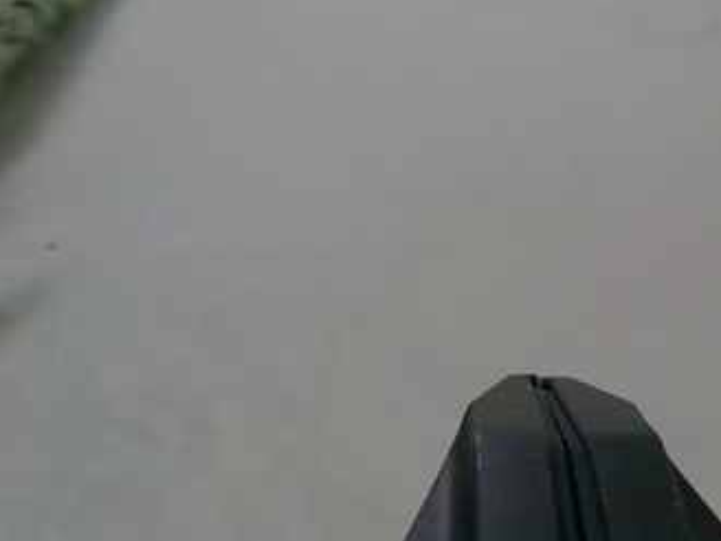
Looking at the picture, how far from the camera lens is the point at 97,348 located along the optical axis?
0.198 m

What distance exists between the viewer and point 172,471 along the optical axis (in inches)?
6.56

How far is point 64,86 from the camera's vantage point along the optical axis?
0.952 ft

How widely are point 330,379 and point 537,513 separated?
0.347ft

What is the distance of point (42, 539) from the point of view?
0.542ft

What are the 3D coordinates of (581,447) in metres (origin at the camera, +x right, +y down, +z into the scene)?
(0.019, 0.015, 0.072)

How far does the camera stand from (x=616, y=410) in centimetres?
7.7

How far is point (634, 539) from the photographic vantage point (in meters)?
0.064

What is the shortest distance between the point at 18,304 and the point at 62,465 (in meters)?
0.056

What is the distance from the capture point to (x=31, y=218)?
9.59 inches

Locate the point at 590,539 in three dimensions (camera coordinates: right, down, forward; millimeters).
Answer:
(18, 21, 65)

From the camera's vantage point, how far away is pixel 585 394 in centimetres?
7.9

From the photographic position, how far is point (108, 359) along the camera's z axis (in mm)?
195

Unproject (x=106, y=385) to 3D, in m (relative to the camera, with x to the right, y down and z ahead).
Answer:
(-0.054, 0.025, 0.189)
